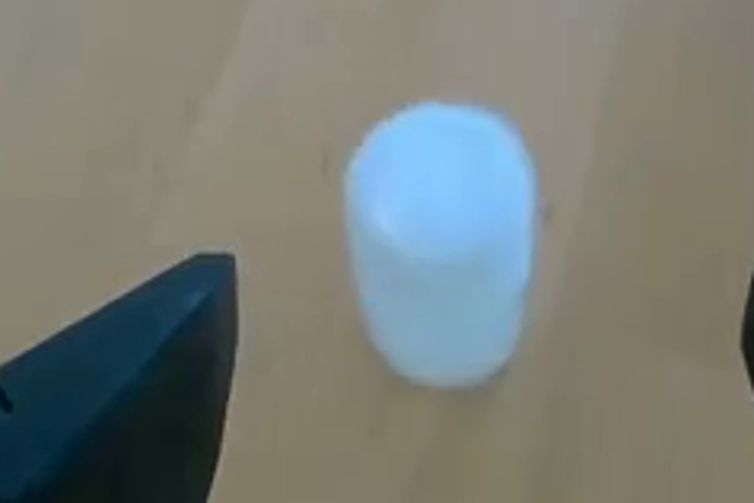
The width of the white bottle at pixel (x=440, y=173) is 3.1 centimetres.
